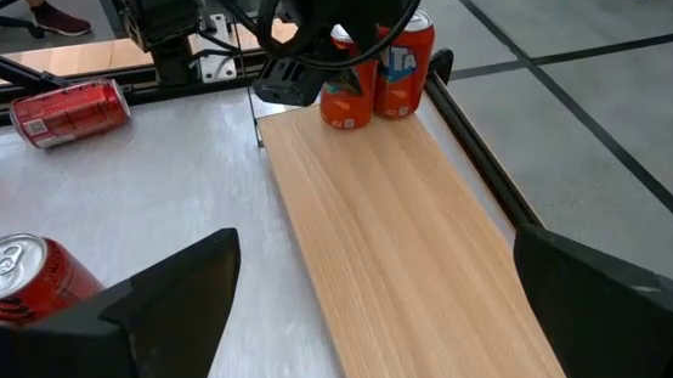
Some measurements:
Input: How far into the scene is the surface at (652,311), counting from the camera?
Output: around 2.7 inches
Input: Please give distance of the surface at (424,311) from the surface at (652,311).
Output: around 11.6 inches
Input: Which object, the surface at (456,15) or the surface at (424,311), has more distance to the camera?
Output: the surface at (456,15)
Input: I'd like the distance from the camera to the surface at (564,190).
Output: around 60.5 inches
